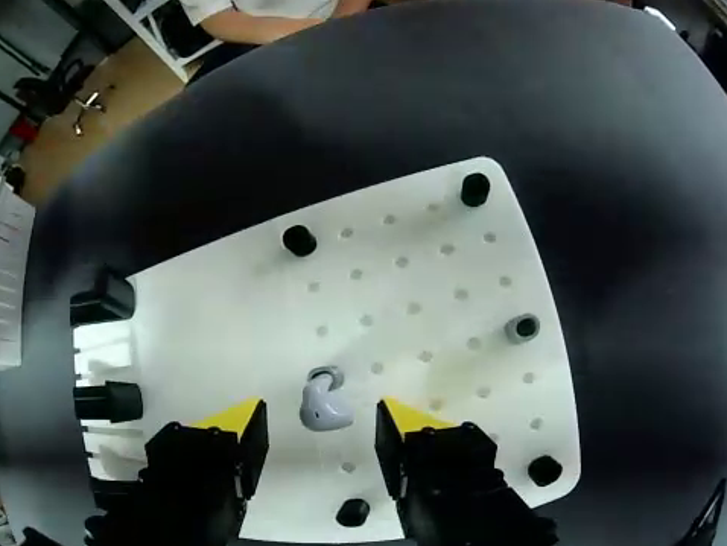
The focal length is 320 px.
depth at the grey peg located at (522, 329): 11.1 cm
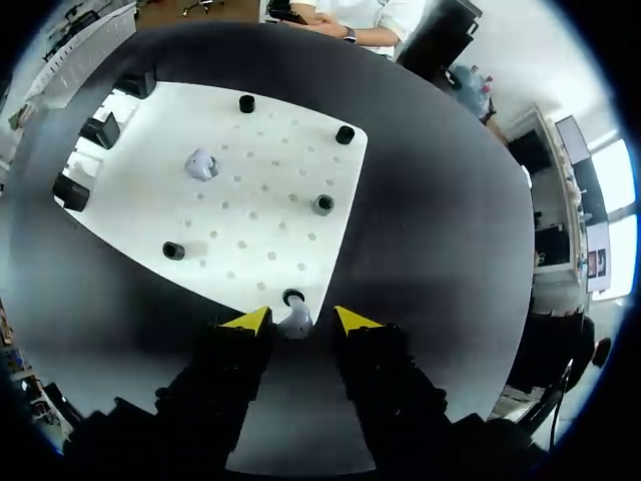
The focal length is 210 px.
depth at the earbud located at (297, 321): 9.4 cm
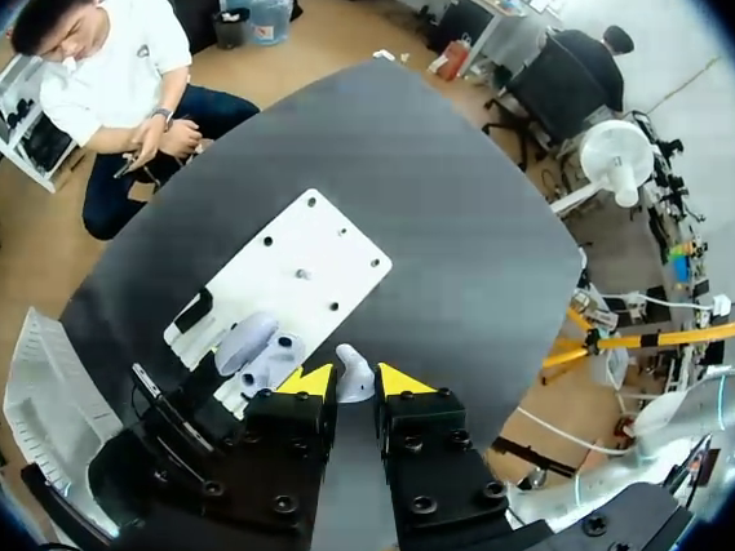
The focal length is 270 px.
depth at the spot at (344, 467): 31.5 cm
